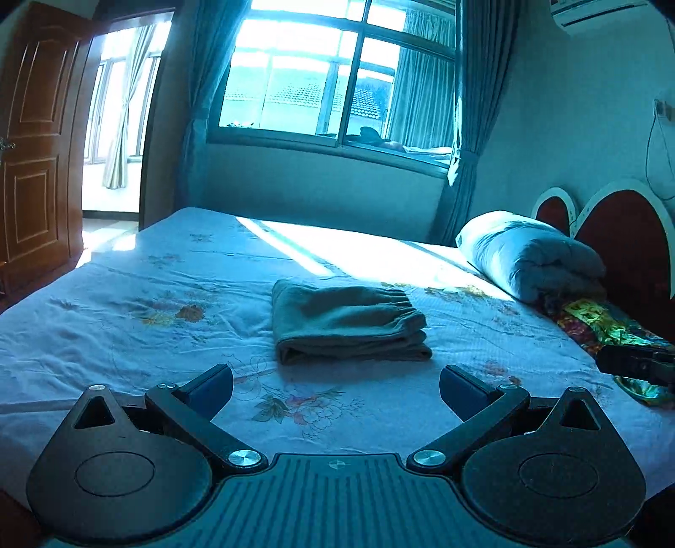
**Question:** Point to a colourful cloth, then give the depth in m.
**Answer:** 608,325, 0.73 metres

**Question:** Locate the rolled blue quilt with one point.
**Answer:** 532,261

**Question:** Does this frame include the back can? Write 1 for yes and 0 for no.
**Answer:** 0

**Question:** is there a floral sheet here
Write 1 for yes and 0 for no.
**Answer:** 1

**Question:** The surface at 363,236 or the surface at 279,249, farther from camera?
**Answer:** the surface at 363,236

